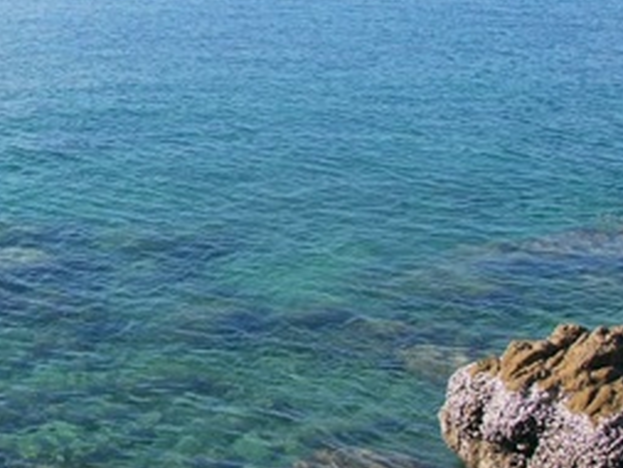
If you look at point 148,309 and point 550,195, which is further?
point 550,195

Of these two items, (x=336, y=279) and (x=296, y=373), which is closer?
(x=296, y=373)

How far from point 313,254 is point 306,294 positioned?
466cm

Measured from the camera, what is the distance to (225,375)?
3884 centimetres

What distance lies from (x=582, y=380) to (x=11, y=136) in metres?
46.2

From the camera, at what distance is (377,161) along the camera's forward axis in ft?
214

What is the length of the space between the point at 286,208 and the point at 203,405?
21.4 meters

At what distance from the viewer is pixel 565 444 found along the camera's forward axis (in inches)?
1169

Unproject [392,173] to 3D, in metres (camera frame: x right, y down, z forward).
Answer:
(4.23, -3.20, 62.97)

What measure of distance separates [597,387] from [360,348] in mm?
12396

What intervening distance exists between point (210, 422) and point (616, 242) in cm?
2434

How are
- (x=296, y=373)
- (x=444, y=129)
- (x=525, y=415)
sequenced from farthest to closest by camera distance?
(x=444, y=129)
(x=296, y=373)
(x=525, y=415)

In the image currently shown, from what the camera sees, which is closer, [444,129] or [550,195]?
[550,195]

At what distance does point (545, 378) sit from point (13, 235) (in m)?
28.2

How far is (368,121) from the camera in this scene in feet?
244

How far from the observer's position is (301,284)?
47063 millimetres

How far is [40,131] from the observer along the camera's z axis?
69.5 m

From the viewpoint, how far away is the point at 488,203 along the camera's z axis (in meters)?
58.3

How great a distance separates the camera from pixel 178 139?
69.1 metres

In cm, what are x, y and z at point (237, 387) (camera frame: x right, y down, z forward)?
(-242, 504, 3795)

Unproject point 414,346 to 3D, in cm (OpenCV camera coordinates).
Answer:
(356, 393, 4149)

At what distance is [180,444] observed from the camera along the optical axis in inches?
1349

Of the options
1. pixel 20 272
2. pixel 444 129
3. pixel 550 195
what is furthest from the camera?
pixel 444 129
